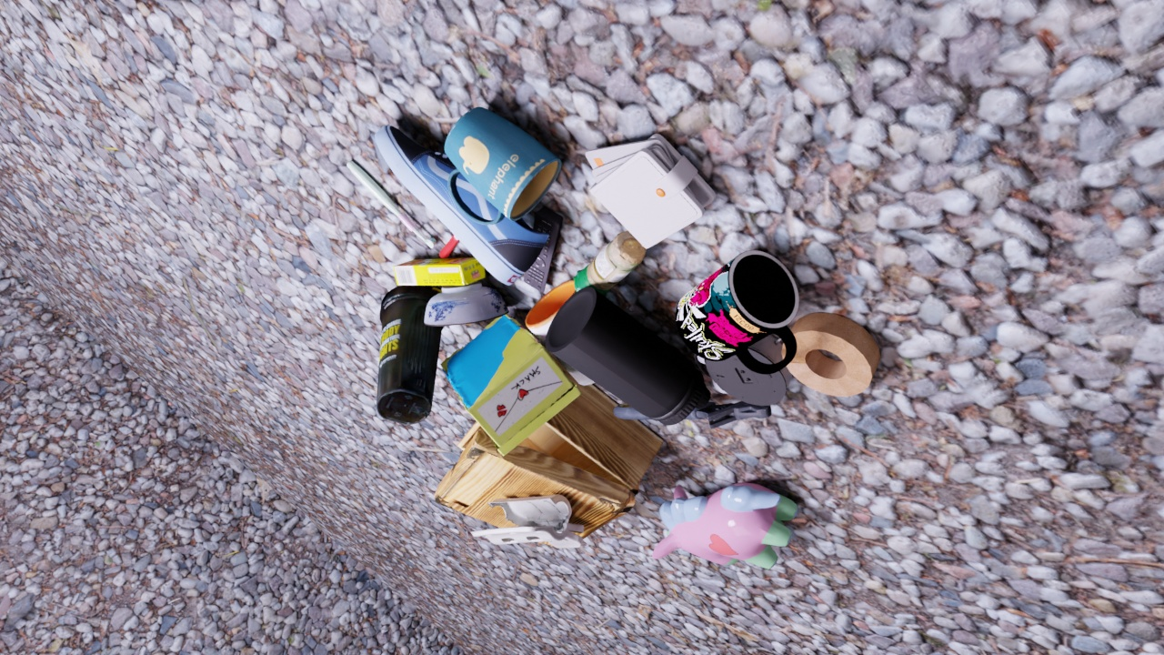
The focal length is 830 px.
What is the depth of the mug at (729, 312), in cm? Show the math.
Edge pixels: (756, 249), (756, 372)
Real size across the view ≈ 12.4 cm
Apparent size = 372 - 249 = 123 px
Depth = focal length × real size / apparent size = 830 × 12.4 / 123 = 83.7 cm
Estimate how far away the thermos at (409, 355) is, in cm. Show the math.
Edge pixels: (412, 286), (406, 422)
Real size across the view ≈ 18.9 cm
Apparent size = √((412 - 406)² + (422 - 286)²) = 136 px
Depth = focal length × real size / apparent size = 830 × 18.9 / 136 = 115.3 cm
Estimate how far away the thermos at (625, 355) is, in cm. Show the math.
Edge pixels: (560, 308), (701, 408)
Real size across the view ≈ 20.1 cm
Apparent size = √((701 - 560)² + (408 - 308)²) = 173 px
Depth = focal length × real size / apparent size = 830 × 20.1 / 173 = 96.4 cm
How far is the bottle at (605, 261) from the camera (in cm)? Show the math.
Edge pixels: (577, 291), (634, 237)
Real size across the view ≈ 8.7 cm
Apparent size = √((634 - 577)² + (291 - 237)²) = 79 px
Depth = focal length × real size / apparent size = 830 × 8.7 / 79 = 91.4 cm
